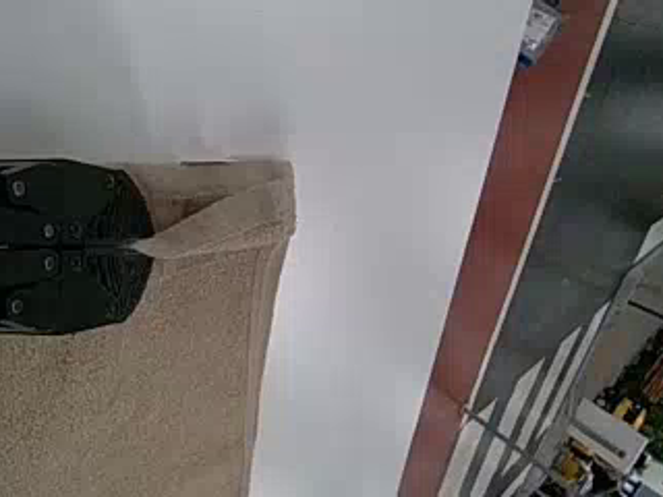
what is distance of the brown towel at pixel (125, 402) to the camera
Its depth is about 0.251 metres.
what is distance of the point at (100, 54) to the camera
Its depth is about 0.172 metres.
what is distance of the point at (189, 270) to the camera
Its depth is about 0.239 metres.
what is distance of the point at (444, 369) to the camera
Its depth is about 2.988 metres.
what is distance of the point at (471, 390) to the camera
Its depth is about 3.508 metres.
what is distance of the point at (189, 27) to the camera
Its depth is about 0.191 metres.
